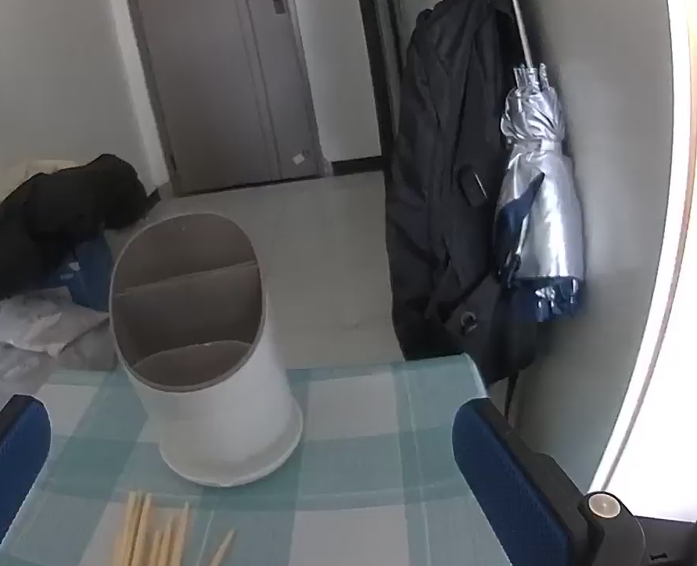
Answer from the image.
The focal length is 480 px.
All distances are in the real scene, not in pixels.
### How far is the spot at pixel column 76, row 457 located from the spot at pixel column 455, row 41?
~0.516 m

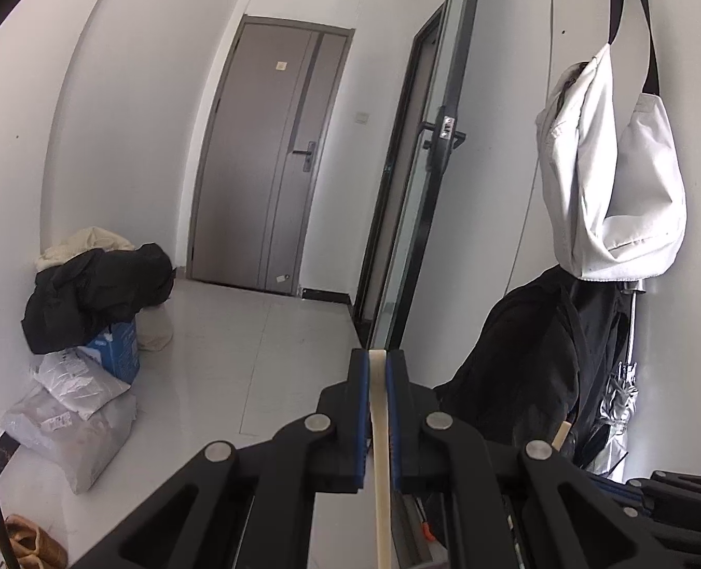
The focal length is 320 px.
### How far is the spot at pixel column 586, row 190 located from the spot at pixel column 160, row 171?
~1.925 m

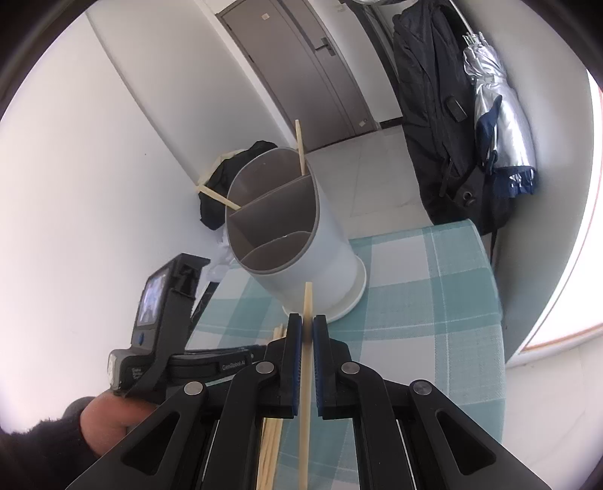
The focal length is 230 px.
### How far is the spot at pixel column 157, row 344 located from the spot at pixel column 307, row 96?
~2.471 m

